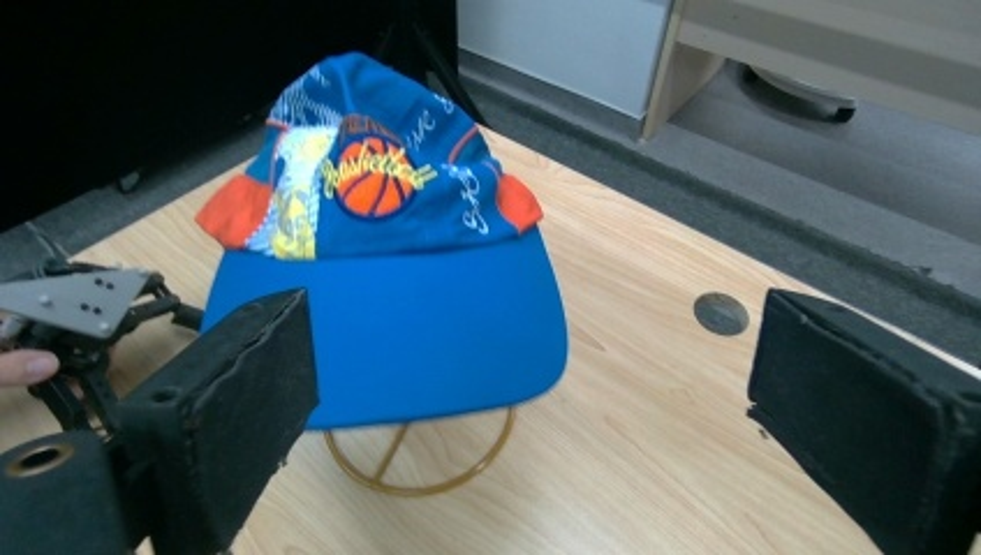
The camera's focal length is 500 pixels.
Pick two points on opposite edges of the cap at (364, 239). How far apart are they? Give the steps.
Physical span ≈ 15.2 cm
Opposite edges: (219, 263), (539, 212)
Span in pixels = √((539 - 219)² + (263 - 212)²) = 324 px
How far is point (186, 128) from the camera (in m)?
1.53
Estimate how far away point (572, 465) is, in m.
0.38
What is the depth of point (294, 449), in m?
0.39
